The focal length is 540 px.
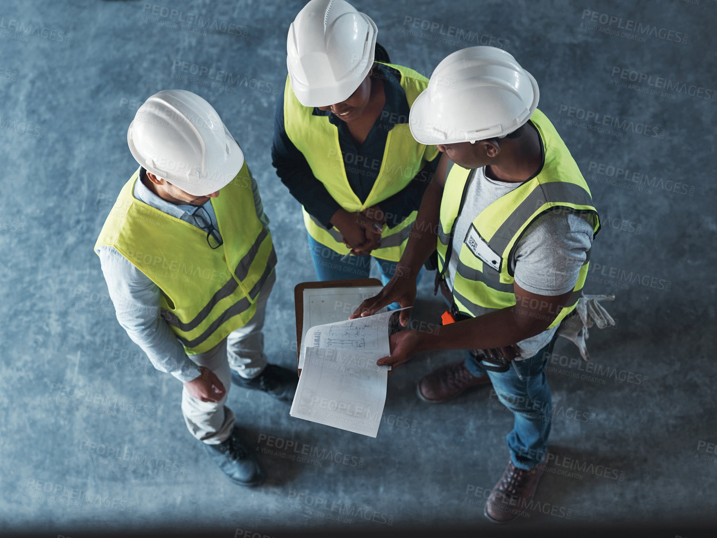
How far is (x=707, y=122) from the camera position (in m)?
3.76

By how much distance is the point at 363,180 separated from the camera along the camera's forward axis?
7.34 feet

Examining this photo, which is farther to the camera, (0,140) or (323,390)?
(0,140)

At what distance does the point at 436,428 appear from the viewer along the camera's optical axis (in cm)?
307

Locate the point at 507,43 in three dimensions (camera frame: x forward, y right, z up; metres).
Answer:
(4.06, 1.13, 1.70)

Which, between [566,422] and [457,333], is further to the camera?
[566,422]

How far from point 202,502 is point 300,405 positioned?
62.6 inches

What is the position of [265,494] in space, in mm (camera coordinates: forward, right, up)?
(2953, -511, -1242)

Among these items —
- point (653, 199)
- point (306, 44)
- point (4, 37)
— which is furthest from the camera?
point (4, 37)

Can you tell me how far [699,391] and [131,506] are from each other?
325 cm

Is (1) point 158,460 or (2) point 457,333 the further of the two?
(1) point 158,460

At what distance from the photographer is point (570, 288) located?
165 cm

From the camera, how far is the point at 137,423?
3163 mm

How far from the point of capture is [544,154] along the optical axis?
163 centimetres

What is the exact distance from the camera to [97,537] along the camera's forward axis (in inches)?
114

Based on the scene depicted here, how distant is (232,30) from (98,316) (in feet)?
8.04

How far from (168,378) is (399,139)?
2114 millimetres

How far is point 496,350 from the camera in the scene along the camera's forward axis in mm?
2164

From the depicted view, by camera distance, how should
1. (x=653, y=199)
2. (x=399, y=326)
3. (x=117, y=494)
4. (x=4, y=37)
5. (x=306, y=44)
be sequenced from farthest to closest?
1. (x=4, y=37)
2. (x=653, y=199)
3. (x=117, y=494)
4. (x=399, y=326)
5. (x=306, y=44)

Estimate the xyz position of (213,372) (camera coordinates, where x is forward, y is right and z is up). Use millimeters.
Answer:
(2459, -664, -476)

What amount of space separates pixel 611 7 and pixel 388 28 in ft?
5.61

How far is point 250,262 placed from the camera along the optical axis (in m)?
2.31

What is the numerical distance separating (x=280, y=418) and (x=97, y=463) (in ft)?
3.51
